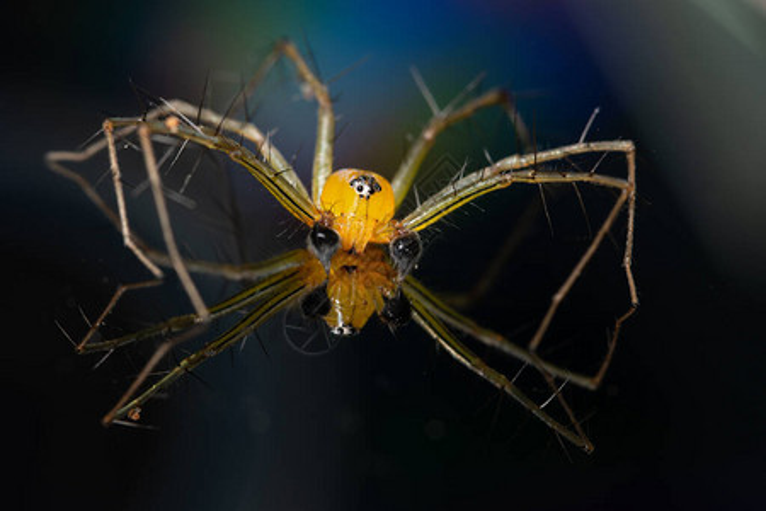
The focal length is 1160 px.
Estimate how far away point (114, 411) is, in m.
0.040
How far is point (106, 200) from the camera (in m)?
0.052
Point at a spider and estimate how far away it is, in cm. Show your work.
Location: (342, 241)
Edge pixels: (46, 159), (628, 266)
Apparent span = √((628 - 46)² + (266 - 159)²) = 592 px
True span ≈ 2.5 cm
Distance from the camera = focal length × true span / apparent span = 1160 × 2.5 / 592 = 4.9 cm
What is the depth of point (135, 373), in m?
0.041
